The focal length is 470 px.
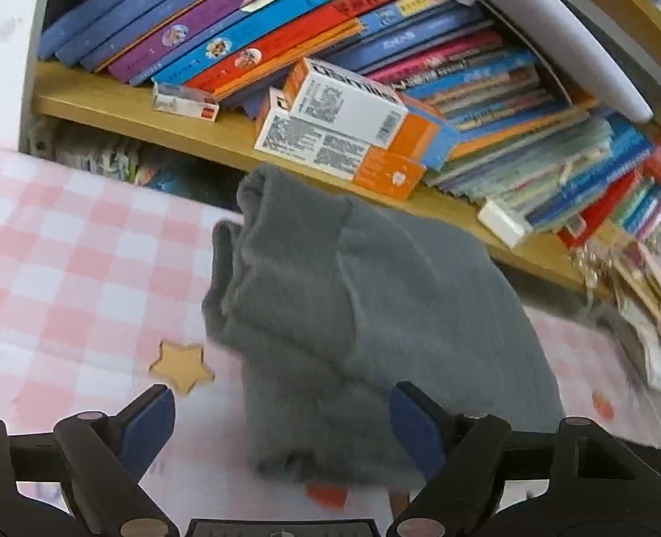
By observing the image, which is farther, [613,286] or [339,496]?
[613,286]

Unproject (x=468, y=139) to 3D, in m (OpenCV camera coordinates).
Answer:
(0.137, -0.125, 0.438)

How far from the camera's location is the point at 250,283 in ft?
0.587

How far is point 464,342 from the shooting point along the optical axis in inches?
10.38

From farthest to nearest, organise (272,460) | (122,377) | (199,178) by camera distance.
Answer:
(199,178) > (122,377) > (272,460)

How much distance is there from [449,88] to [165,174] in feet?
0.898

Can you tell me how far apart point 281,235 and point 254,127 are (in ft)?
0.735

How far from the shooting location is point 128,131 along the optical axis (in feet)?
1.083

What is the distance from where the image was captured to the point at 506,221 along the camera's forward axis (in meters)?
0.449

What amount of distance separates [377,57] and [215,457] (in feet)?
1.116

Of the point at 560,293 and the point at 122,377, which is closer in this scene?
the point at 122,377

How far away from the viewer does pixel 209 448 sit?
0.696ft

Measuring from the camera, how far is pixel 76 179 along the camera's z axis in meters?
0.308

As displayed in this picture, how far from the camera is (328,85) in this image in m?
0.336

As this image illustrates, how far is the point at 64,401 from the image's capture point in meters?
0.192

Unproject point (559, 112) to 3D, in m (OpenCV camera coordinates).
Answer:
(0.233, -0.157, 0.420)

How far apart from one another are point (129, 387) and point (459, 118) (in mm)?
371

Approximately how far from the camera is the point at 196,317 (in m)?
0.271

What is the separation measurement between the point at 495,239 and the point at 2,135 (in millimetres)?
457

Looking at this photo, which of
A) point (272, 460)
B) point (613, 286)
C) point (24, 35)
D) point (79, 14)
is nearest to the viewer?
point (272, 460)

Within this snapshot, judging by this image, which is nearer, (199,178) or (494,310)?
(494,310)

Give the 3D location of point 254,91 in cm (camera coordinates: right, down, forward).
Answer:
(-6.4, -15.5, 38.8)

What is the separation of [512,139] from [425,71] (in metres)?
0.126
